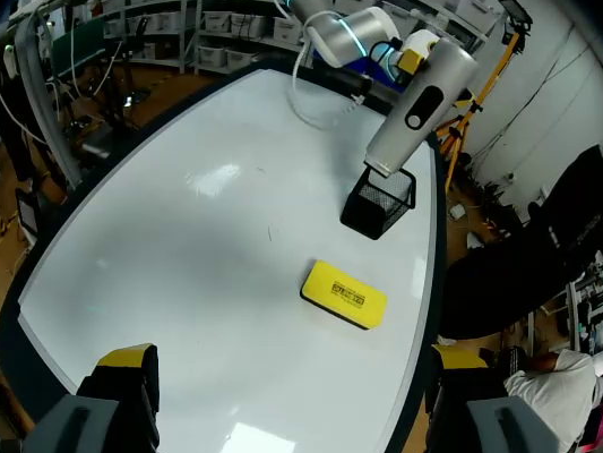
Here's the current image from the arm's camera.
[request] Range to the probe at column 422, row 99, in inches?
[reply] Approximately 7.6 in
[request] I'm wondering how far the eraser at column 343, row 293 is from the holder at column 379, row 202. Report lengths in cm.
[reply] Approximately 13.5 cm
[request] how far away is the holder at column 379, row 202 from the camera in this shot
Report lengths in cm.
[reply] Approximately 31.9 cm
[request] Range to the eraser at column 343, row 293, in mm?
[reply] Approximately 282 mm
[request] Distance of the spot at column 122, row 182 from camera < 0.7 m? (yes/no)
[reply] Yes
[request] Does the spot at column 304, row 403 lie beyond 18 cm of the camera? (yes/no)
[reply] Yes
